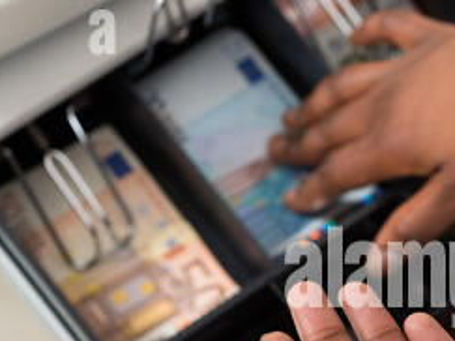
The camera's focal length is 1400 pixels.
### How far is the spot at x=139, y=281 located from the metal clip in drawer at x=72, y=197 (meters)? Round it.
0.05 meters or so.

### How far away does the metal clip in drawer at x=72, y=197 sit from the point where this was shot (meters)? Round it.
Close to 0.57 meters.

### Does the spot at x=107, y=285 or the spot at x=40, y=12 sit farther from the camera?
the spot at x=107, y=285

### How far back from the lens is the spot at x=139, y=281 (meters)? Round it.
Roughly 0.60 meters.

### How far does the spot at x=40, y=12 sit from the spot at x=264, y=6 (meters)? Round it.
Just about 0.12 meters.

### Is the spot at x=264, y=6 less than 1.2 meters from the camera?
yes

